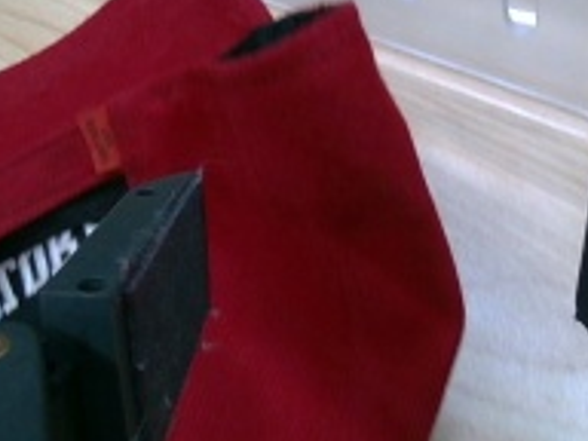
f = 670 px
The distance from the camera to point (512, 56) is 0.198 metres.
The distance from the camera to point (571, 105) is 0.200 metres.
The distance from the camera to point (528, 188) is 0.193 metres.
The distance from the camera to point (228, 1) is 0.235 metres.
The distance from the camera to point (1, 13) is 0.299 metres.
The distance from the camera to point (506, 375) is 0.166 metres.
